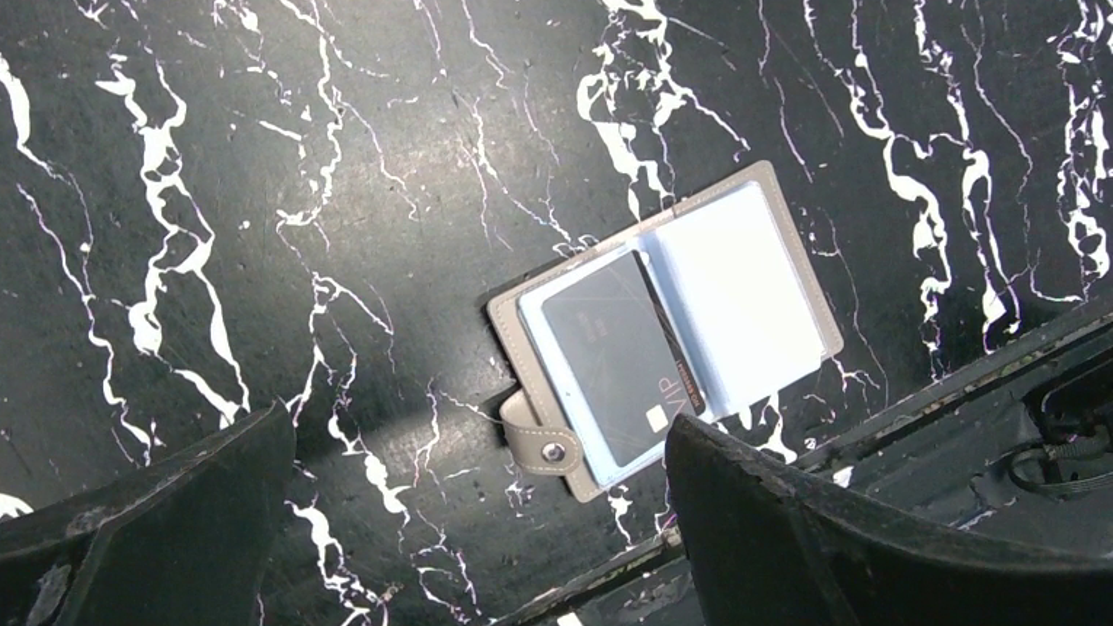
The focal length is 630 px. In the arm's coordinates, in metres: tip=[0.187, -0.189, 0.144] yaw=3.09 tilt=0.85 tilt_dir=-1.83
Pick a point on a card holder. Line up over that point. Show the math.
Card holder: at (544, 444)
Going straight down, the gripper lands at: (409, 370)
Gap right in the image ≈ 0.059 m
Gap up in the image ≈ -0.033 m
Image right, in the arm's axes = (cos(yaw), sin(yaw)) = (cos(3.09), sin(3.09)) = (-0.999, 0.052)
Image up, in the arm's axes = (-sin(yaw), cos(yaw)) = (-0.052, -0.999)
Move = gap right × image right + gap up × image up = 0.059 × (-0.999, 0.052) + (-0.033) × (-0.052, -0.999) = (-0.057, 0.036) m
New position = tip + move = (0.187, -0.189) + (-0.057, 0.036) = (0.130, -0.153) m
Length of the move = √((-0.057)² + 0.036²) = 0.067 m
Already lined up (within 0.02 m)? 0.067 ≥ 0.02, so no
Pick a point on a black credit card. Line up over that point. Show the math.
Black credit card: at (605, 316)
Going straight down, the gripper lands at: (409, 370)
Gap right in the image ≈ 0.086 m
Gap up in the image ≈ 0.023 m
Image right, in the arm's axes = (cos(yaw), sin(yaw)) = (cos(3.09), sin(3.09)) = (-0.999, 0.052)
Image up, in the arm's axes = (-sin(yaw), cos(yaw)) = (-0.052, -0.999)
Move = gap right × image right + gap up × image up = 0.086 × (-0.999, 0.052) + 0.023 × (-0.052, -0.999) = (-0.087, -0.019) m
New position = tip + move = (0.187, -0.189) + (-0.087, -0.019) = (0.100, -0.208) m
Length of the move = √((-0.087)² + (-0.019)²) = 0.089 m
Already lined up (within 0.02 m)? 0.089 ≥ 0.02, so no
